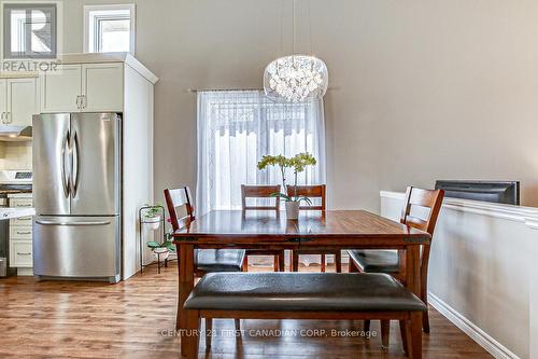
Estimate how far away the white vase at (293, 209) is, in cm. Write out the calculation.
Endpoints: (292, 200), (292, 220)
True span ≈ 13.4 cm
Span in pixels = 220 - 200 = 20 px
Focal length ≈ 310 px
Distance from the camera = focal length × true span / span in pixels = 310 × 13.4 / 20 = 207.7 cm
